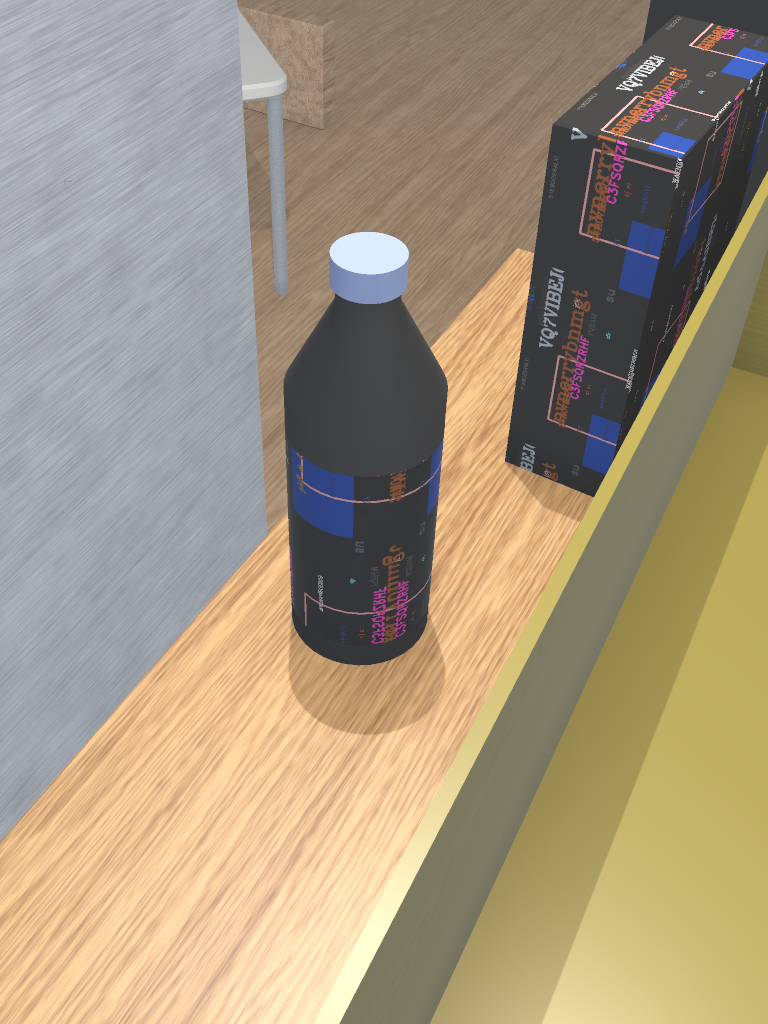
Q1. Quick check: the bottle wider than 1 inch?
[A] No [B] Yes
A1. B

